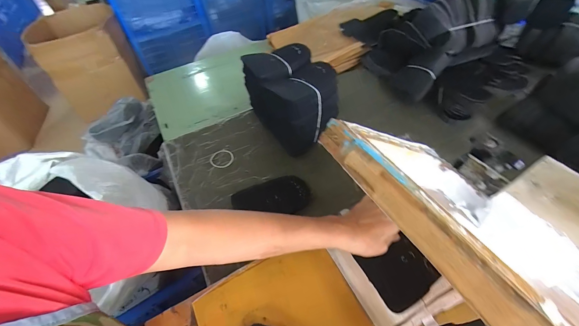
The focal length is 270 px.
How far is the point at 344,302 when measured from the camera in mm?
366

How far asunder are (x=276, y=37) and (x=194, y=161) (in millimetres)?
712

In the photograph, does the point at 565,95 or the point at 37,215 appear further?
the point at 565,95

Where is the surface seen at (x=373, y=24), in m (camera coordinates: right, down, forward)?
(0.299, -0.492, 0.949)

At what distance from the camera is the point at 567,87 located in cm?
49.3

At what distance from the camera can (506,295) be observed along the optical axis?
163mm

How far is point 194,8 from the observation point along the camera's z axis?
7.182 feet

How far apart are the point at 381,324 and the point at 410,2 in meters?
1.242

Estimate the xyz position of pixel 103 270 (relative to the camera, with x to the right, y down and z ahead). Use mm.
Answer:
(-173, 100, 248)

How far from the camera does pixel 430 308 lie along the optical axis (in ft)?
1.155

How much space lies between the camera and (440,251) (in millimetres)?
192

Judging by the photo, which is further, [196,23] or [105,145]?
[196,23]

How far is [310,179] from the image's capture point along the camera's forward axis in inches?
21.19

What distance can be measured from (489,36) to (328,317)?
34.98 inches

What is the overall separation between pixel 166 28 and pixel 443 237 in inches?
100.49

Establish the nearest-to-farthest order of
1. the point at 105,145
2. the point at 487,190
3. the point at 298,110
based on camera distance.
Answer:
the point at 487,190
the point at 298,110
the point at 105,145

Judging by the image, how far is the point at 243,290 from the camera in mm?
385

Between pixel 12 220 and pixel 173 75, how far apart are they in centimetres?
94.1

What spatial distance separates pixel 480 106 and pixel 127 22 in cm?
227.2

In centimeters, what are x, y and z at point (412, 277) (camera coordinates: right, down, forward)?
(17.2, 16.1, 37.6)

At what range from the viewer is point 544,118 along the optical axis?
0.540m

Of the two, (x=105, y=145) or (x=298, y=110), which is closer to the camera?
(x=298, y=110)

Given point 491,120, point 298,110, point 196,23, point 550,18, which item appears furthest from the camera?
point 196,23
